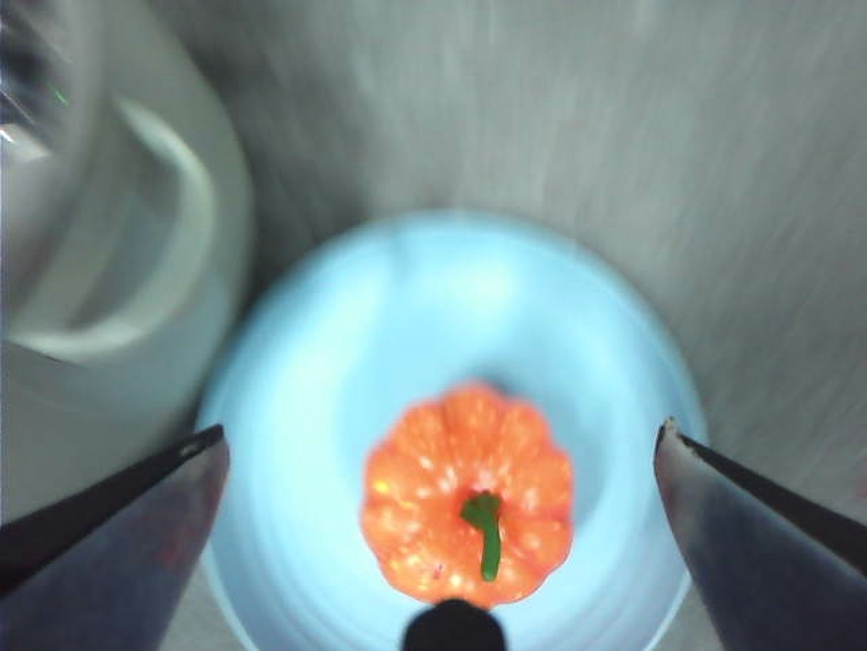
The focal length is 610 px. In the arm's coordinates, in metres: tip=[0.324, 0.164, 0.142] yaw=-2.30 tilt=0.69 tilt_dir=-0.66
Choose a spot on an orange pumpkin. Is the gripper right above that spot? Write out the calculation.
Orange pumpkin: at (468, 482)
Where the gripper would land: (454, 471)
Error right in the image ≈ 0.005 m
Error up in the image ≈ -0.004 m
Image right, in the arm's axes = (cos(yaw), sin(yaw)) = (cos(-2.30), sin(-2.30)) = (-0.666, -0.746)
Image up, in the arm's axes = (-sin(yaw), cos(yaw)) = (0.746, -0.666)
Move = error right × image right + error up × image up = 0.005 × (-0.666, -0.746) + (-0.004) × (0.746, -0.666) = (-0.006, -0.001) m
Target = tip + move = (0.324, 0.164) + (-0.006, -0.001) = (0.318, 0.163) m
Length of the move = √((-0.006)² + (-0.001)²) = 0.006 m
Lined up (within 0.02 m)? 0.006 < 0.02, so yes
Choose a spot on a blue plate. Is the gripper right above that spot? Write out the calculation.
Blue plate: at (420, 304)
Where the gripper would land: (454, 471)
Error right in the image ≈ -0.017 m
Error up in the image ≈ 0.079 m
Image right, in the arm's axes = (cos(yaw), sin(yaw)) = (cos(-2.30), sin(-2.30)) = (-0.666, -0.746)
Image up, in the arm's axes = (-sin(yaw), cos(yaw)) = (0.746, -0.666)
Move = error right × image right + error up × image up = -0.017 × (-0.666, -0.746) + 0.079 × (0.746, -0.666) = (0.070, -0.040) m
Target = tip + move = (0.324, 0.164) + (0.070, -0.040) = (0.394, 0.124) m
Length of the move = √(0.070² + (-0.040)²) = 0.081 m
Lined up (within 0.02 m)? 0.081 ≥ 0.02, so no
